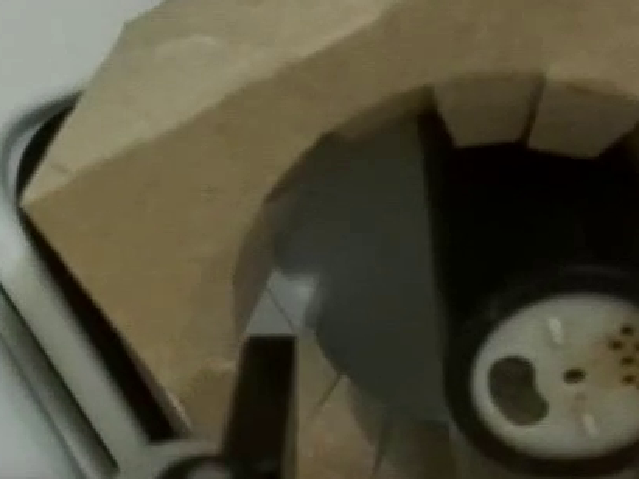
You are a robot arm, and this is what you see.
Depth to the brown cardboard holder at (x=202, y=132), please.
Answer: It's 16.2 centimetres away.
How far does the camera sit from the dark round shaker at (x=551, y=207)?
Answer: That's 15.9 centimetres.
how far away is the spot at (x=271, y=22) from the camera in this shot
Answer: The spot at (x=271, y=22) sits about 18.4 centimetres away.
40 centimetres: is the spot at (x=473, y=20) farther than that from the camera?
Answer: no
